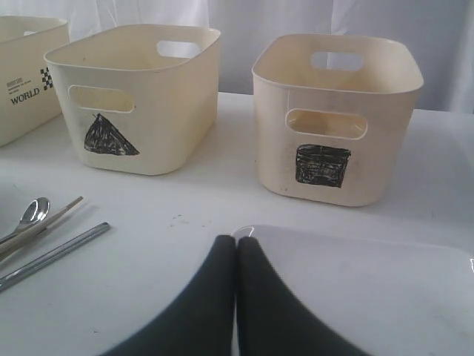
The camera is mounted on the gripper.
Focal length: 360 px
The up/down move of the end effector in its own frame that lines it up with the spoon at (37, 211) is 12 cm down.
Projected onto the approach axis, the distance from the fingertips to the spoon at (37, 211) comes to 26 cm.
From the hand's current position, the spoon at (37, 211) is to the left.
